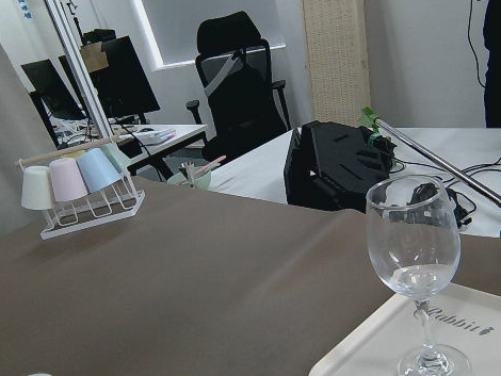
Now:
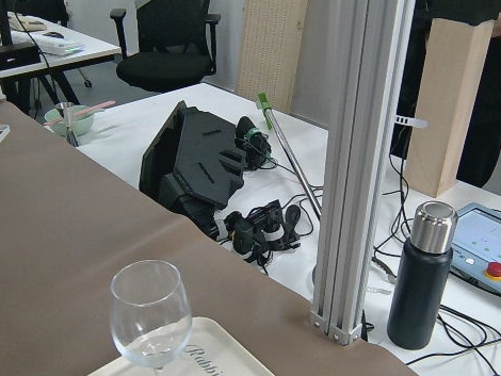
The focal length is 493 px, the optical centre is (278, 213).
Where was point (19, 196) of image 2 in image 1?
[178, 236]
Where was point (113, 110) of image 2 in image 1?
[224, 167]
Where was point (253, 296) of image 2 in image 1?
[464, 253]
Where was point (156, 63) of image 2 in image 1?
[235, 139]
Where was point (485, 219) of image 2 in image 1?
out of view
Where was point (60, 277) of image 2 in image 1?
[251, 285]
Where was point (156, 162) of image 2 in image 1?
[296, 176]
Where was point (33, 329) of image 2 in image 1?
[247, 331]
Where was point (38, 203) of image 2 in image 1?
[199, 236]
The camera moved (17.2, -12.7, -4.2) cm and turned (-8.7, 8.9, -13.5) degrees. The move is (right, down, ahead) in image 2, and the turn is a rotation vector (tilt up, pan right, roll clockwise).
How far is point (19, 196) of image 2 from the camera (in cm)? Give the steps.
Same point in image 1: (178, 236)
Lens distortion: small
With the camera's turn undone = (178, 236) rotated by (8.7, -8.9, 13.5) degrees = (101, 126)
Shift in x = 101 - 19 = 82 px
Pixels from centre = 101 - 278 = -177 px
Depth = (focal length · move right - pixels from centre · move ahead) / shift = (493 · 17.2 - (-177) · (-4.2)) / 82 = (8479.6 - 743.4) / 82 = 7736.2 / 82 = 94.3 cm
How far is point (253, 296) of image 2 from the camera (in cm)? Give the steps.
Same point in image 1: (464, 253)
Lens distortion: small
With the camera's turn undone = (464, 253) rotated by (8.7, -8.9, 13.5) degrees = (375, 210)
Shift in x = 375 - 253 = 122 px
Pixels from centre = 375 - 278 = 97 px
Depth = (focal length · move right - pixels from centre · move ahead) / shift = (493 · 17.2 - 97 · (-4.2)) / 122 = (8479.6 - (-407.4)) / 122 = 8887 / 122 = 72.8 cm
